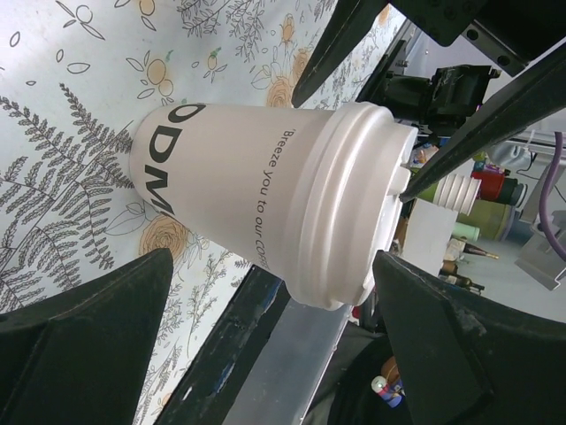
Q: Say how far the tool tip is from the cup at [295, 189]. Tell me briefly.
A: About 4.2 cm from the cup at [295, 189].
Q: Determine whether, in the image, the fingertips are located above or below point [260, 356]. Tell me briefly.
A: In the image, the fingertips are above point [260, 356].
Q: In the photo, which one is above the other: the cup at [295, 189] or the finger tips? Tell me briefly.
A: The cup at [295, 189] appears above the finger tips in the photo.
